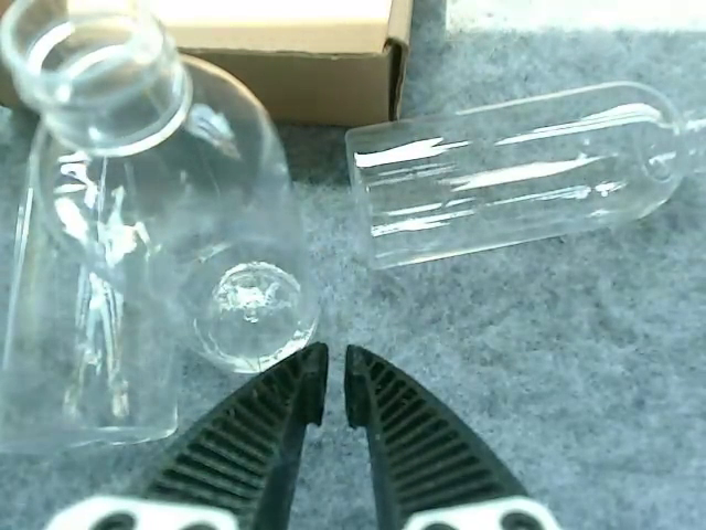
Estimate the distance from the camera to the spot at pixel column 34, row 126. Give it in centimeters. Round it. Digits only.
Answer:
19
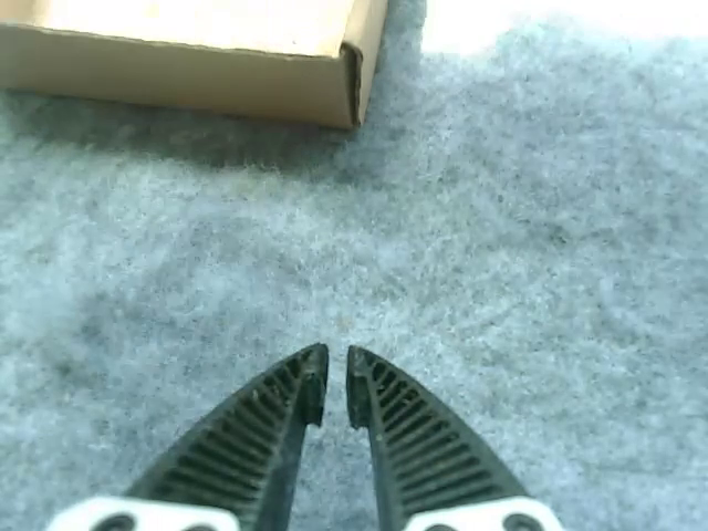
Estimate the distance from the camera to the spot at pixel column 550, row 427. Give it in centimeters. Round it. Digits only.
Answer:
15
